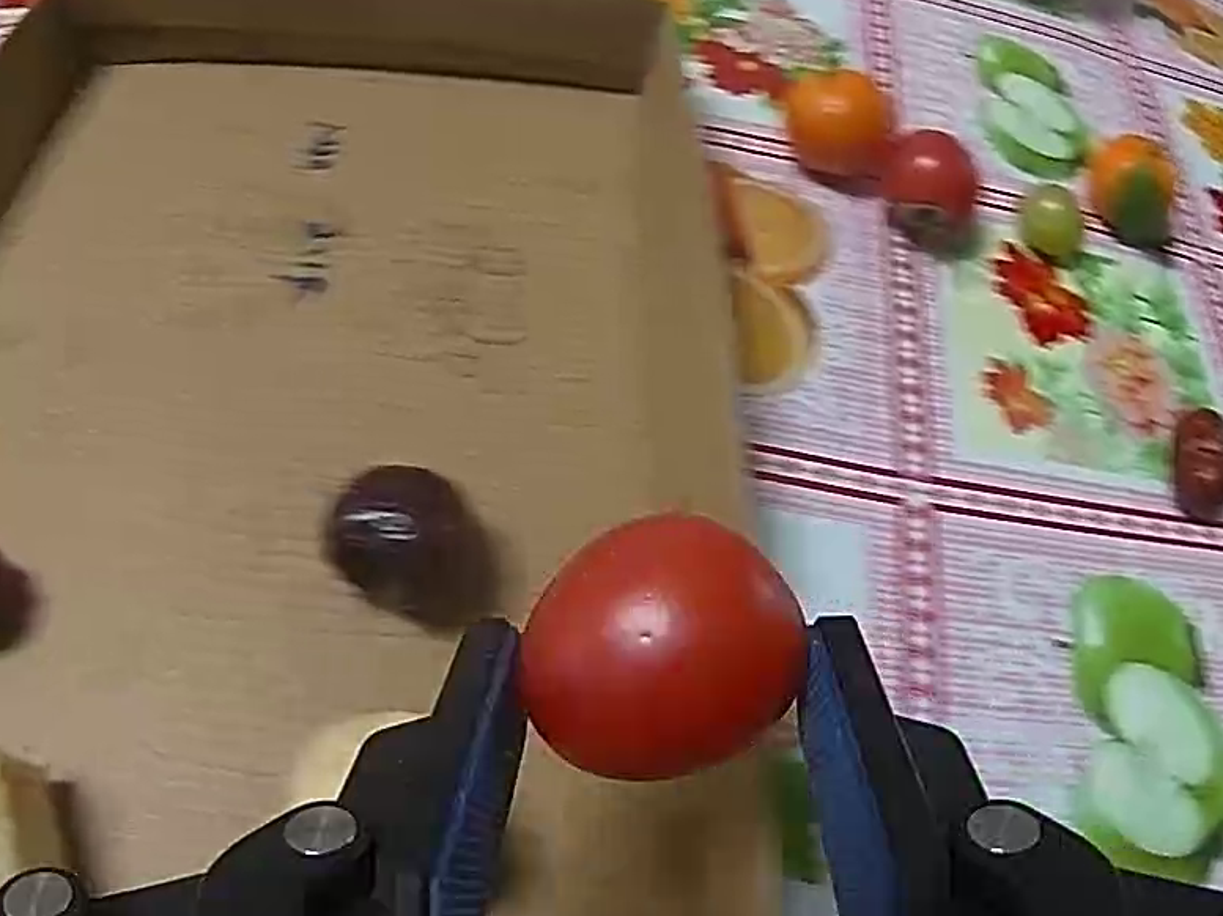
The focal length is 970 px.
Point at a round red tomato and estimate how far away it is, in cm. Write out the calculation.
Position in the image: (668, 638)
Edge pixels: (559, 752), (758, 553)
Apparent size = √((758 - 559)² + (752 - 553)²) = 281 px
Physical size ≈ 3.4 cm
Distance from the camera = focal length · physical size / apparent size = 970 · 3.4 / 281 = 11.7 cm
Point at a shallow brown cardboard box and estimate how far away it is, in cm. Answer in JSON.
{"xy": [107, 276], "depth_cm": 22.5}
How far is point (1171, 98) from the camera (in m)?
0.371
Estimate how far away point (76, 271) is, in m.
0.225
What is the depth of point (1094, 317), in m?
0.282
